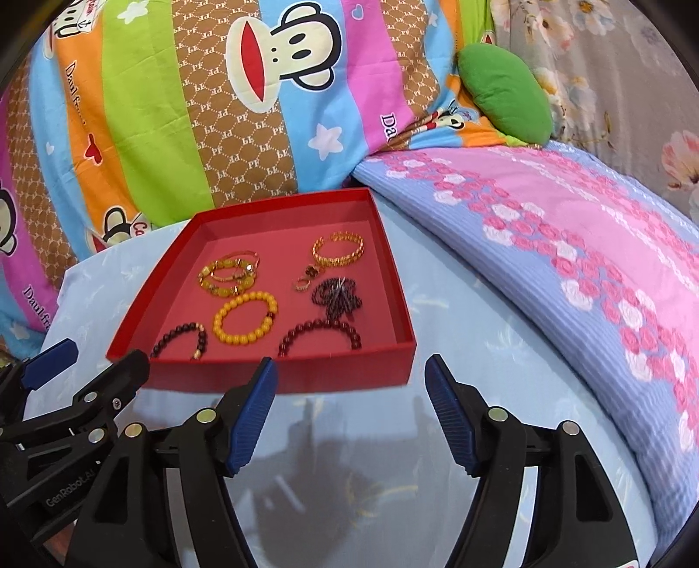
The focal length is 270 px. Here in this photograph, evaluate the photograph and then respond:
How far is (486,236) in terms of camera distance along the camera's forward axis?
249mm

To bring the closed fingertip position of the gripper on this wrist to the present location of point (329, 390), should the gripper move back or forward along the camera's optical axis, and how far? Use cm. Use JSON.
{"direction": "forward", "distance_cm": 4.9}

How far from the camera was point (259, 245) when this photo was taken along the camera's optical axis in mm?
328

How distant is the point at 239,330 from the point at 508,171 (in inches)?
18.88

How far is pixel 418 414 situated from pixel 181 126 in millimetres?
474

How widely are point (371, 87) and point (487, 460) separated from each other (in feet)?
1.727

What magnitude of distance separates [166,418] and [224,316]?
11.3cm

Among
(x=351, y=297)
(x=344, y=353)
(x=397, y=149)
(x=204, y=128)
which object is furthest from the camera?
(x=397, y=149)

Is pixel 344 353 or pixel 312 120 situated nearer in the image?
pixel 344 353

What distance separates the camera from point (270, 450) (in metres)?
0.152

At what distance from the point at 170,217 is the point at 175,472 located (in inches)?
15.49

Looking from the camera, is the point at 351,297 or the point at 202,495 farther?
the point at 351,297

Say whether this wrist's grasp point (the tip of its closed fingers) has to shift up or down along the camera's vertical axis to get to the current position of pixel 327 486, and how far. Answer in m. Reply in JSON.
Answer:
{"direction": "down", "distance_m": 0.080}

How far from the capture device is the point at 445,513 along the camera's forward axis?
0.370ft

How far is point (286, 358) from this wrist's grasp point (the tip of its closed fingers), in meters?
0.041

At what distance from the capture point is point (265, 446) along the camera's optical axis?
0.505ft

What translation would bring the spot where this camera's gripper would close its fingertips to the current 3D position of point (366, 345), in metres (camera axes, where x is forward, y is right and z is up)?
(0.078, 0.011, -0.004)

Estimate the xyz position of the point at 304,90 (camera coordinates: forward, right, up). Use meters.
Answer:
(0.325, -0.071, 0.313)

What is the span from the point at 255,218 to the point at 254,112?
174 mm

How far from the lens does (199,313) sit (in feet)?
0.814

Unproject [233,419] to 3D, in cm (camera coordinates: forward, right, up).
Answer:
(7.2, -3.6, -3.9)

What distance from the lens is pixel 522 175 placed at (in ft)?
1.236

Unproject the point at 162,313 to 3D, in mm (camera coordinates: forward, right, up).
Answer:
(238, -201, -22)

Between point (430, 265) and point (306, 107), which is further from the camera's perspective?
point (306, 107)

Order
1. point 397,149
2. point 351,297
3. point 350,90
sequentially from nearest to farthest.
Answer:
point 351,297 < point 350,90 < point 397,149

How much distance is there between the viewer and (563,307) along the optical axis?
0.174 metres

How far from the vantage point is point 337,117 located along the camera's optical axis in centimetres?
37.6
